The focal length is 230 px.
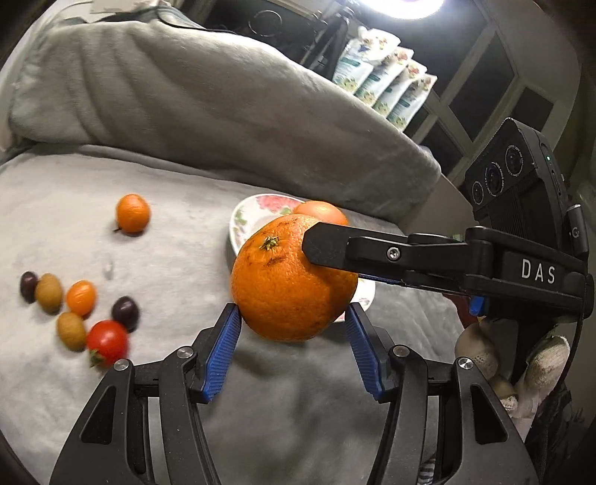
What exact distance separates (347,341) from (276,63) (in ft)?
1.09

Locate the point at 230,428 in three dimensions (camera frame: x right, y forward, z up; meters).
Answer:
(-0.042, 0.113, -0.120)

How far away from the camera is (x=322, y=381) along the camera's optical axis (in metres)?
0.17

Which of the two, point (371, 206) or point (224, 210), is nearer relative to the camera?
point (224, 210)

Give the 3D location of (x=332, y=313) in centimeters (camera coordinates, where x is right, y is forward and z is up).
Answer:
(1.9, 10.8, -3.2)

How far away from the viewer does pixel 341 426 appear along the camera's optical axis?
14.4cm

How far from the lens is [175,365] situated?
66 millimetres

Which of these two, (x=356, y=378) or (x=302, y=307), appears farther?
(x=356, y=378)

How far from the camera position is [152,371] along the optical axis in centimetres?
6.6

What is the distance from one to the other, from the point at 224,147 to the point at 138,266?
195 millimetres

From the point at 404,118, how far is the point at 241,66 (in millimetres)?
492

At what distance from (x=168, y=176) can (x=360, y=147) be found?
299mm

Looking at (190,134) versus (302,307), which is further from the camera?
(190,134)

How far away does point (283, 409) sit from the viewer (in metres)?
0.14

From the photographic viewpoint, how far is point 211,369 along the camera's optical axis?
0.232 ft

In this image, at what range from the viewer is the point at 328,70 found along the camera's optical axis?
315mm

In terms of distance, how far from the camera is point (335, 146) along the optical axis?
1.086 ft

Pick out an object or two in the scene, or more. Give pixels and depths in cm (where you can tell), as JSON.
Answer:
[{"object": "grey blanket", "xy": [44, 373]}, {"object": "cherry tomato", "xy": [107, 341], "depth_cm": 9.4}, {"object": "small mandarin", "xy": [132, 213], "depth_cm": 16.8}]
